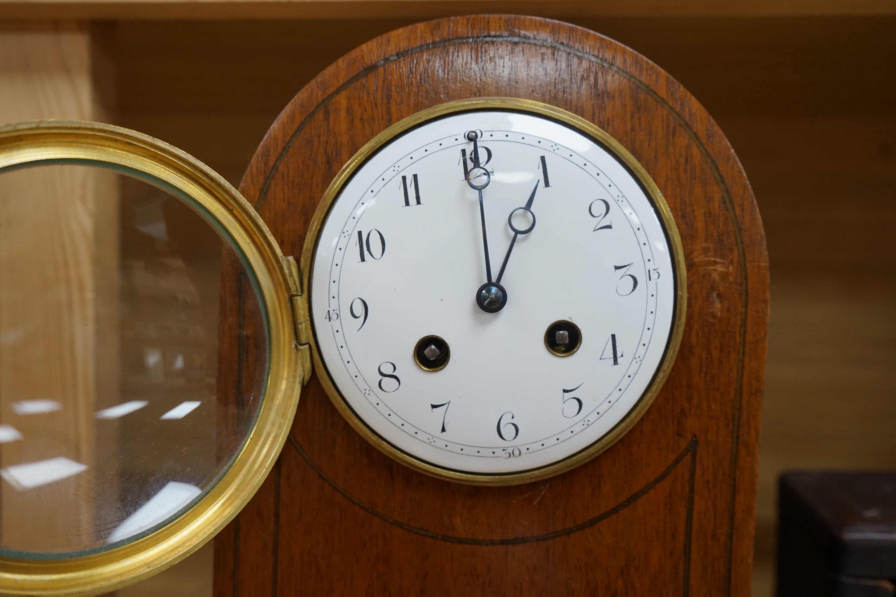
Say the depth of the clock hour hand at [518, 230].
=> About 15.2 centimeters.
Say the depth of the white enamel dial.
=> About 15.4 centimeters.
Say the depth of the brass bezel at [659, 208].
=> About 15.4 centimeters.
Say the depth of the brass hinge.
=> About 15.4 centimeters.
Say the depth of the point at [729, 409].
=> About 16.1 centimeters.
